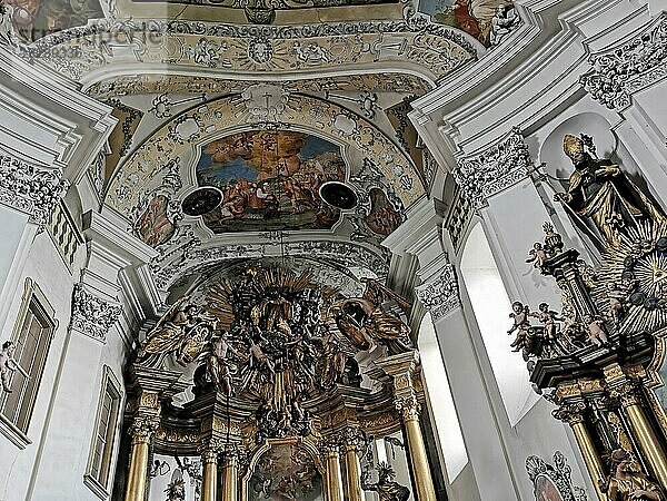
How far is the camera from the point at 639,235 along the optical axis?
5.59 meters

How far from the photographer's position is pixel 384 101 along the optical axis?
32.0ft

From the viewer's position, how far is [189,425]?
1094 centimetres

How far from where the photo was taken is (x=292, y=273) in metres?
12.9

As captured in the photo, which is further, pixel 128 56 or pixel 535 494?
pixel 128 56

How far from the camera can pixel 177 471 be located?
1084 cm

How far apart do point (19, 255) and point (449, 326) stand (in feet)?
17.8

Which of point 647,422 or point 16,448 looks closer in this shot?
point 647,422

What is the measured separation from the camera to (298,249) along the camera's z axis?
12594mm

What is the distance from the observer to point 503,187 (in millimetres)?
7160

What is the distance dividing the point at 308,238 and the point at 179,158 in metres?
3.35

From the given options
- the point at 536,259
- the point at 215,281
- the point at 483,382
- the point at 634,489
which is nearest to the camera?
the point at 634,489

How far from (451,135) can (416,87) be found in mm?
1664

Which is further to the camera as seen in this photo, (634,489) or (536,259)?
(536,259)

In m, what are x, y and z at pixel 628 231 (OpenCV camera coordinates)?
(2.77, -0.18, 5.68)

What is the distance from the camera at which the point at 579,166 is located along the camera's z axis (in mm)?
6055

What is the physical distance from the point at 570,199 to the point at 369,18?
4.55 meters

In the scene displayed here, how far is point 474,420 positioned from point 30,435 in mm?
5162

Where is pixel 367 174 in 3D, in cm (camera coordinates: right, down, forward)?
(59, -133, 1055)

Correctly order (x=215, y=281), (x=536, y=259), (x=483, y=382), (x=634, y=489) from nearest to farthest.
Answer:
1. (x=634, y=489)
2. (x=536, y=259)
3. (x=483, y=382)
4. (x=215, y=281)

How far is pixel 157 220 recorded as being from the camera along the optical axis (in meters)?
10.7

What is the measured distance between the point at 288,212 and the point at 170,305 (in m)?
2.98

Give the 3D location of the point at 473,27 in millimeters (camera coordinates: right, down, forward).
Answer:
(1923, -3072, 8336)
